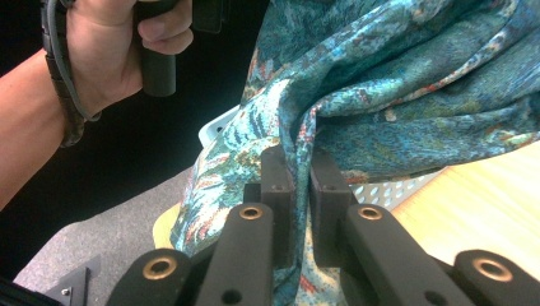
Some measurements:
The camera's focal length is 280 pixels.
**Question:** How much further from the camera does the point at x=52, y=180 appear to be than the point at x=19, y=105?
A: 79 cm
B: 44 cm
**Answer:** A

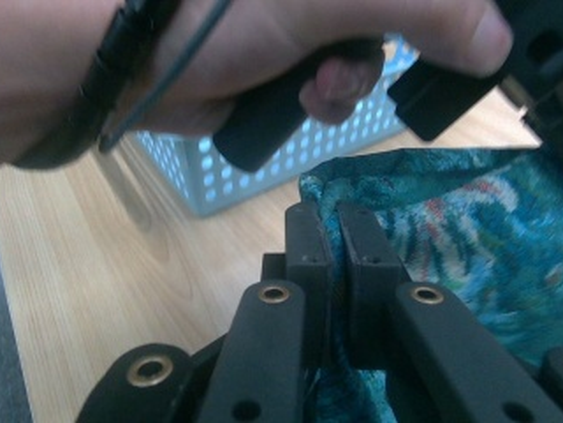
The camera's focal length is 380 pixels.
**Question:** How much further from the camera does the point at x=34, y=337 appear to be than the point at x=168, y=129?
A: 5 cm
B: 1 cm
C: 2 cm
D: 10 cm
**Answer:** D

